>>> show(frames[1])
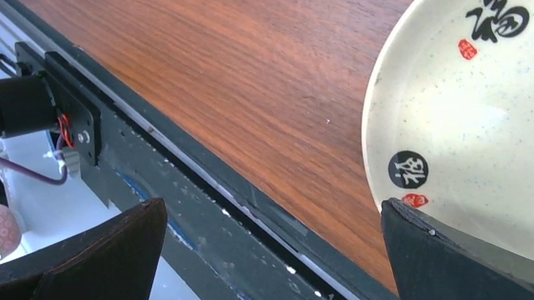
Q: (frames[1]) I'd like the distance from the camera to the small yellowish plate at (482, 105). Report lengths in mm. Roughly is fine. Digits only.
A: 143
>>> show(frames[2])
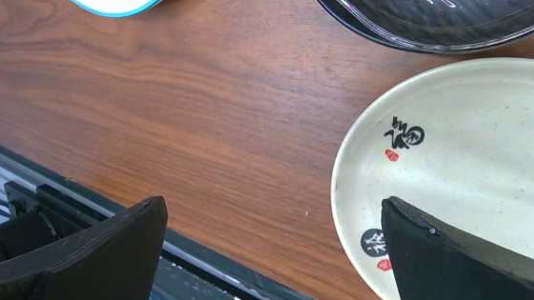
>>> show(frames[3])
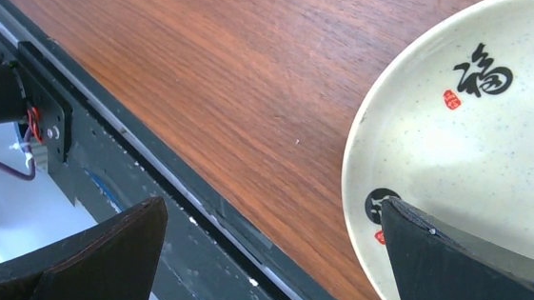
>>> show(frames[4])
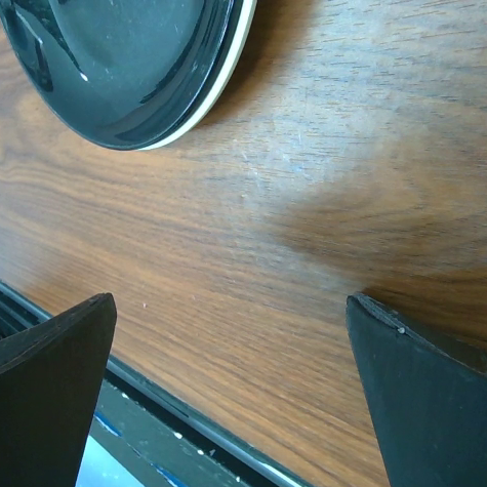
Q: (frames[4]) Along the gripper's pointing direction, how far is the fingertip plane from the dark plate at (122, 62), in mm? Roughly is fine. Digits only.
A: 73
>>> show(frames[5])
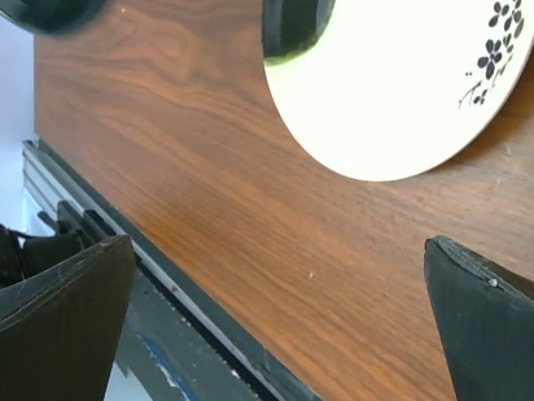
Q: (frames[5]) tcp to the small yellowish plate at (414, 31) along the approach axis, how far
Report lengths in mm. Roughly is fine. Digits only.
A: 111
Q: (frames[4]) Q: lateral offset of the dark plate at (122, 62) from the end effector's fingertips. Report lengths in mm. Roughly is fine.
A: left by 41
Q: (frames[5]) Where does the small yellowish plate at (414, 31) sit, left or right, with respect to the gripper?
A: right
